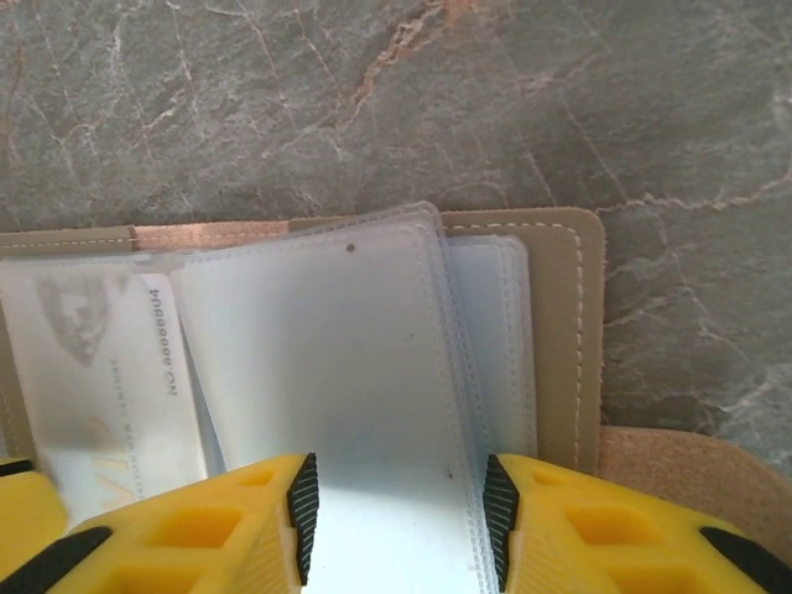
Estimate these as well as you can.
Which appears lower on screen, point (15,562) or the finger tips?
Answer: point (15,562)
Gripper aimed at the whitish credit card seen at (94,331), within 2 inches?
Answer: no
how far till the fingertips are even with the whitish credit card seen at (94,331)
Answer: 3.6 centimeters
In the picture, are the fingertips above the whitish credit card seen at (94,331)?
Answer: no
